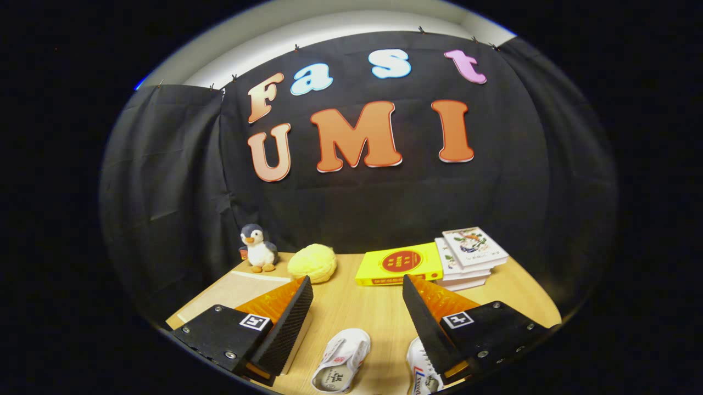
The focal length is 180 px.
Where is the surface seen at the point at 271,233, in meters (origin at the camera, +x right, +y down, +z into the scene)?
(-0.501, 0.196, 0.950)

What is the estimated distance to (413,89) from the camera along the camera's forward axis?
568mm

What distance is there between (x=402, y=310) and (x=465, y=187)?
569 mm

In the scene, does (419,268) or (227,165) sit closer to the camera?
(419,268)

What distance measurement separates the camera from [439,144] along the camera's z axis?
24.19 inches

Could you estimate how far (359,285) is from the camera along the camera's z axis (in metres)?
0.49

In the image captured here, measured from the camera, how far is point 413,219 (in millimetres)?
719

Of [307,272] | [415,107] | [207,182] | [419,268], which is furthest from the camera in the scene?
[207,182]

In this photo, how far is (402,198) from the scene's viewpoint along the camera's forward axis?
0.71 metres

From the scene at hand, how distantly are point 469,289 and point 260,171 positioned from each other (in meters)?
1.05

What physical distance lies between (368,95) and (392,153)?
1.008 ft

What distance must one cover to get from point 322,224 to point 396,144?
0.52 m

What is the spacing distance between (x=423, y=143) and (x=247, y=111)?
97.3 cm

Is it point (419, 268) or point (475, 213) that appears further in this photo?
point (475, 213)

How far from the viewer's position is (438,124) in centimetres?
59.2

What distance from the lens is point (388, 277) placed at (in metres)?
0.45

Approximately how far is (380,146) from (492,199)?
0.55m

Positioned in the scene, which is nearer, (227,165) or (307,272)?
(307,272)

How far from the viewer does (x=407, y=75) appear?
0.55 metres

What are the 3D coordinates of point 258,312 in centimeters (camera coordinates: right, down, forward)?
(-6.0, 7.5, 7.7)

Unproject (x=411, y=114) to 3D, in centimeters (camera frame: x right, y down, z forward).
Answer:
(21.4, -40.8, 60.4)

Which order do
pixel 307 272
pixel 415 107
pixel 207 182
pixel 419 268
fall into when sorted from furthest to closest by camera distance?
pixel 207 182
pixel 415 107
pixel 307 272
pixel 419 268

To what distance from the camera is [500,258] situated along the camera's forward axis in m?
0.34
